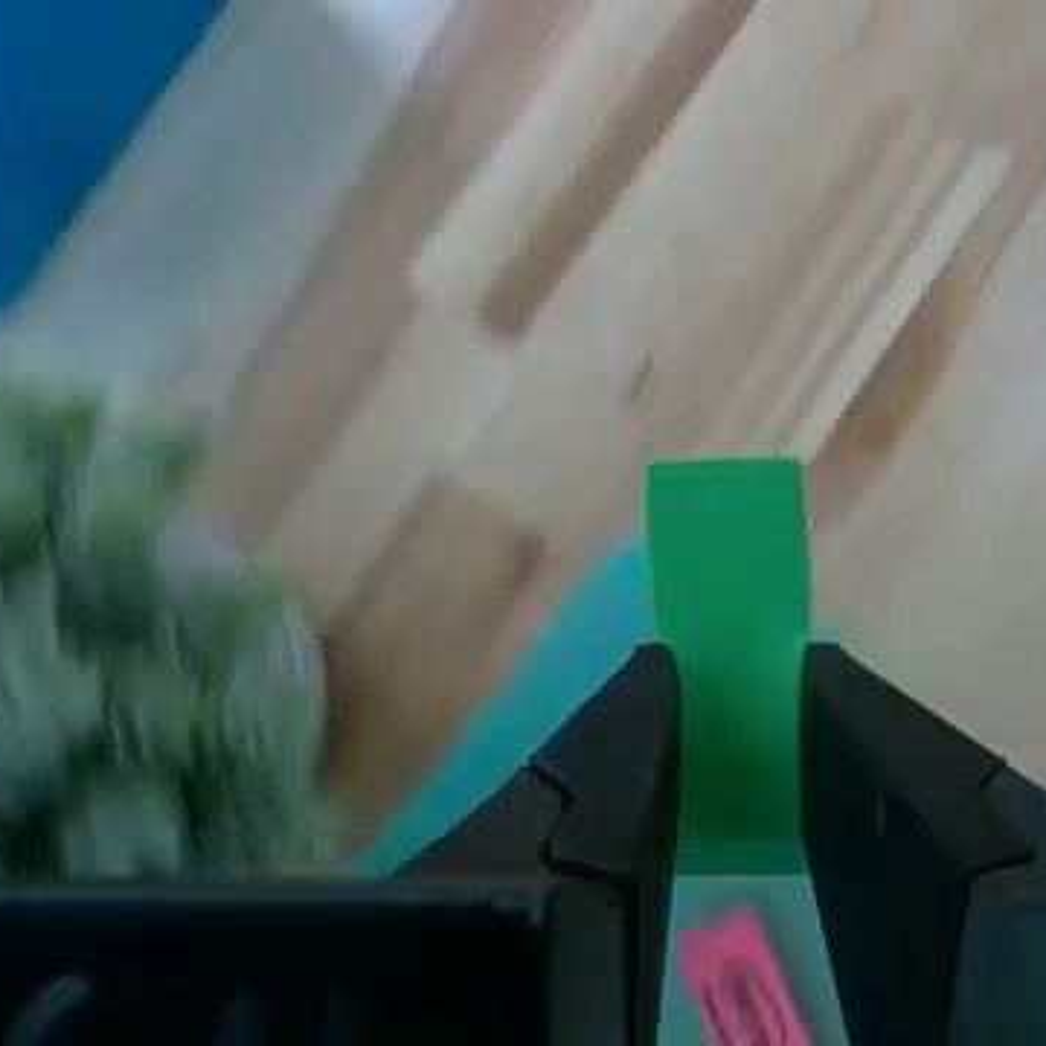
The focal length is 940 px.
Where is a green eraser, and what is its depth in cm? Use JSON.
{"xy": [727, 518], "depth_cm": 10.7}
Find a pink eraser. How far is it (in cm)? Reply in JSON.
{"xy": [727, 957], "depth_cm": 22.7}
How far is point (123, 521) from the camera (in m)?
0.18
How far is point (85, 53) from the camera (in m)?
0.28
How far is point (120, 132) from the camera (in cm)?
31.2
